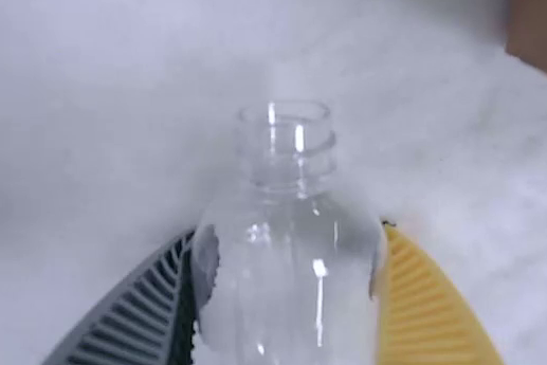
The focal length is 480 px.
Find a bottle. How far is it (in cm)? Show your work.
Position in the image: (289, 249)
Edge pixels: (192, 259), (380, 259)
Span in the image = 380 - 192 = 188 px
Actual span ≈ 5.1 cm
Distance = focal length * actual span / span in the image = 480 * 5.1 / 188 = 13.0 cm
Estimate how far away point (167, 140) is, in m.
0.12
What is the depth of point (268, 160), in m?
0.13
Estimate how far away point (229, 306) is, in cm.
13.1
